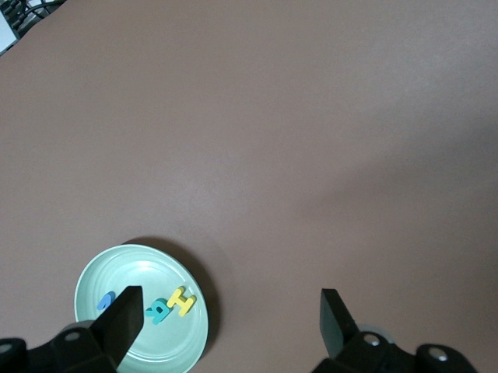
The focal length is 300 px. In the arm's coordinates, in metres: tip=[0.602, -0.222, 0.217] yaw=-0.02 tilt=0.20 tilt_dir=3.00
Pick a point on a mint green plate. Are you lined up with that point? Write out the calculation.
Mint green plate: at (168, 346)
Going straight down, the gripper lands at: (277, 227)
Offset right in the image ≈ -0.158 m
Offset up in the image ≈ -0.172 m
Image right, in the arm's axes = (cos(yaw), sin(yaw)) = (cos(-0.02), sin(-0.02)) = (1.000, -0.020)
Image up, in the arm's axes = (-sin(yaw), cos(yaw)) = (0.020, 1.000)
Move = offset right × image right + offset up × image up = -0.158 × (1.000, -0.020) + (-0.172) × (0.020, 1.000) = (-0.161, -0.169) m
Goal = tip + move = (0.602, -0.222) + (-0.161, -0.169) = (0.441, -0.391) m
Length of the move = √((-0.161)² + (-0.169)²) = 0.233 m
Lined up (within 0.02 m)? 0.233 ≥ 0.02, so no
